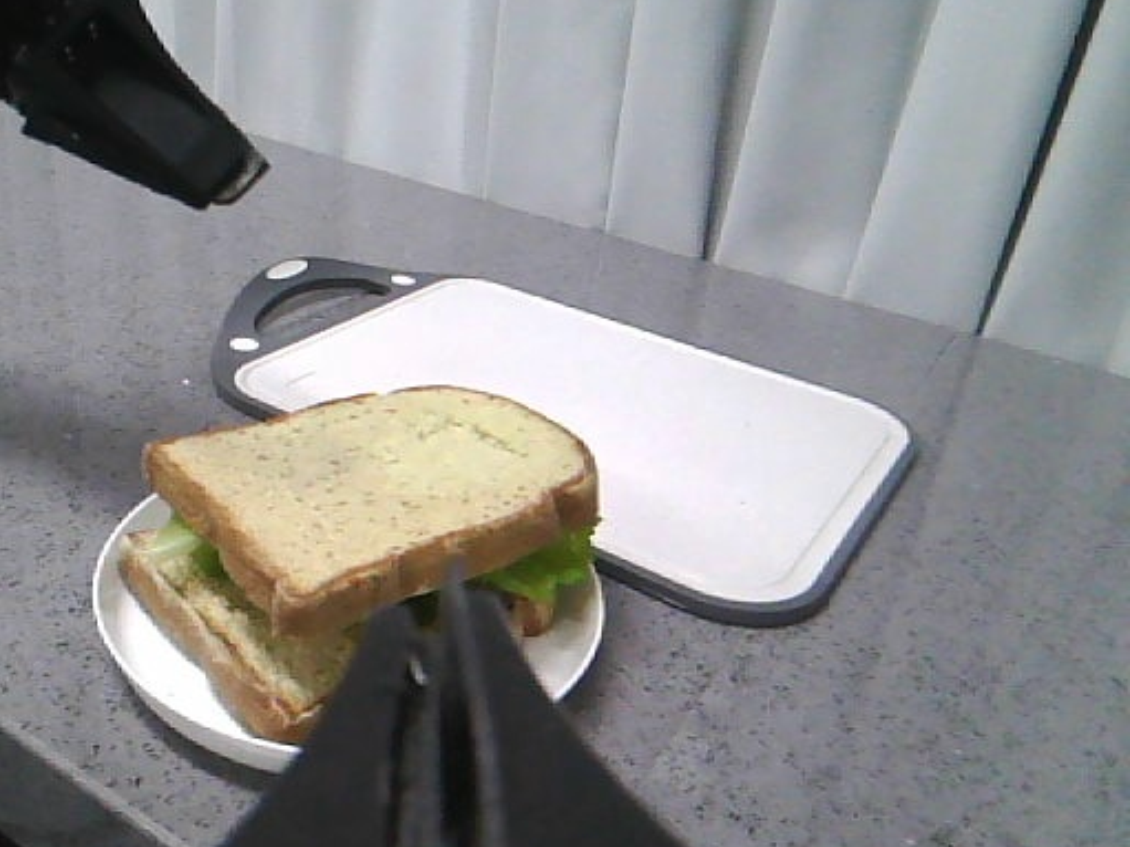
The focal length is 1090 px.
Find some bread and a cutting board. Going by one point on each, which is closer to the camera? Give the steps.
Bread: at (341, 507), depth ≈ 35.5 cm
Cutting board: at (748, 478), depth ≈ 51.8 cm
Compare the depths: 35.5 < 51.8
Closer: bread
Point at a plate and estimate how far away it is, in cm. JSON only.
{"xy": [164, 677], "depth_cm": 36.3}
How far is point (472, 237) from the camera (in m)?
0.829
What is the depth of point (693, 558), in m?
0.451
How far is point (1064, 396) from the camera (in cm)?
65.9
